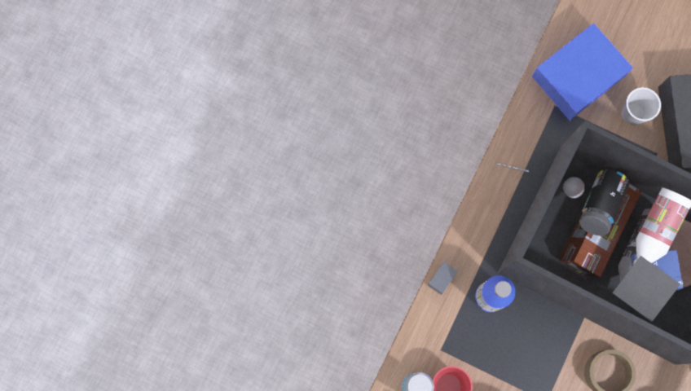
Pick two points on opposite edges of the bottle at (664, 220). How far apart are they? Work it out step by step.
Actual span ≈ 13.5 cm
Edges: (645, 257), (678, 194)
Span in pixels = sqrt((678 - 645)^2 + (257 - 194)^2) = 71 px
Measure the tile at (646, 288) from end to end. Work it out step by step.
Actual span ≈ 8.8 cm
Edges: (627, 274), (665, 302)
Span in pixels = sqrt((665 - 627)^2 + (302 - 274)^2) = 47 px
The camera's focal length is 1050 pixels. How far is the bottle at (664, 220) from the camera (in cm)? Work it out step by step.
Distance = focal length * actual span / span in pixels = 1050 * 13.5 / 71 = 199.6 cm
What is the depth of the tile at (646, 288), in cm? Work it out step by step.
Distance = focal length * actual span / span in pixels = 1050 * 8.8 / 47 = 196.6 cm
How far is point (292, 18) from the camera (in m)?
3.11
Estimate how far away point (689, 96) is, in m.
2.14
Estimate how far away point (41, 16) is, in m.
3.11
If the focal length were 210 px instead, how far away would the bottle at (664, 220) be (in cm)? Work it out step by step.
Distance = focal length * actual span / span in pixels = 210 * 13.5 / 71 = 39.9 cm
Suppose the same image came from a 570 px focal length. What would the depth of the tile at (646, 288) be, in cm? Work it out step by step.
Distance = focal length * actual span / span in pixels = 570 * 8.8 / 47 = 106.7 cm
